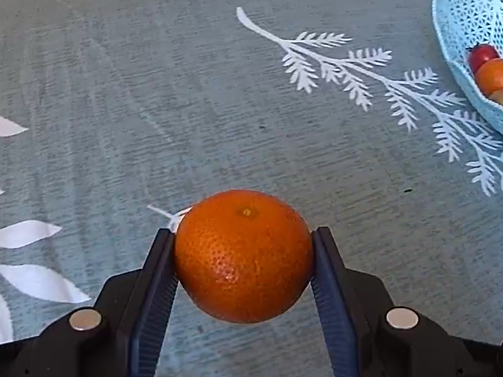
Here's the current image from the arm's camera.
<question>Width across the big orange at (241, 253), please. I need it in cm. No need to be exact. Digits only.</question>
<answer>4</answer>
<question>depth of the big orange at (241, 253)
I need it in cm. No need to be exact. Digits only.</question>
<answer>10</answer>
